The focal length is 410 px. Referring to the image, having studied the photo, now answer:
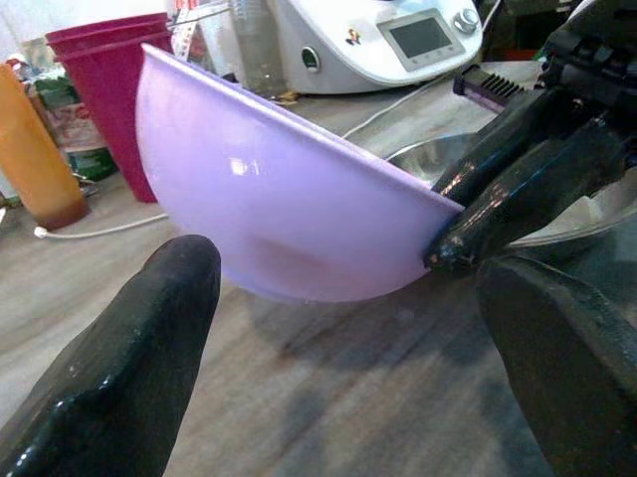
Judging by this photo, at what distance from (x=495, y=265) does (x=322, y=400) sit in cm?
10.1

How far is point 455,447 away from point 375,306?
81mm

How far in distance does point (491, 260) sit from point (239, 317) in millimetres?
155

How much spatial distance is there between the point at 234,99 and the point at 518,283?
0.086 m

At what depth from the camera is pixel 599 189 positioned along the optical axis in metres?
0.143

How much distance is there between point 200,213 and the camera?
0.438 feet

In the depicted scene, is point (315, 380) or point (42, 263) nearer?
point (315, 380)

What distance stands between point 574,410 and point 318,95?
0.682m

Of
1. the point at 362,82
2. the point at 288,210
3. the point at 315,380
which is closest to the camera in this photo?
the point at 288,210

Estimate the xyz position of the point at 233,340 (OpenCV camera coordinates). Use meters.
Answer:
(-0.046, 0.052, 0.206)

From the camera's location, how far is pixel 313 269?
5.19 inches

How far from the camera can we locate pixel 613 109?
0.454 ft

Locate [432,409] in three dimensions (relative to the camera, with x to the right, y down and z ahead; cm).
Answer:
(4.1, 6.4, 15.1)

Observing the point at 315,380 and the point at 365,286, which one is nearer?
the point at 365,286

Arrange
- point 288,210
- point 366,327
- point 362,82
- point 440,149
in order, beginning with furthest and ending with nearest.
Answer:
point 362,82 → point 440,149 → point 366,327 → point 288,210

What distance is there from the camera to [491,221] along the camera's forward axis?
0.129 meters

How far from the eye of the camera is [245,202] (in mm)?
122

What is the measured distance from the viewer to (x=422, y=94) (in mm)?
568

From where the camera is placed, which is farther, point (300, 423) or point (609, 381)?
point (300, 423)

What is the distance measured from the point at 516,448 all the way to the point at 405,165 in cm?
19.9

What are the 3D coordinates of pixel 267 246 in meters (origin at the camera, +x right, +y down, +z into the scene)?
(-0.018, 0.003, 0.128)

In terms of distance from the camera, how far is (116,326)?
0.062 meters

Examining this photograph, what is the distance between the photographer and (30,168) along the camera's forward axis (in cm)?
37.4
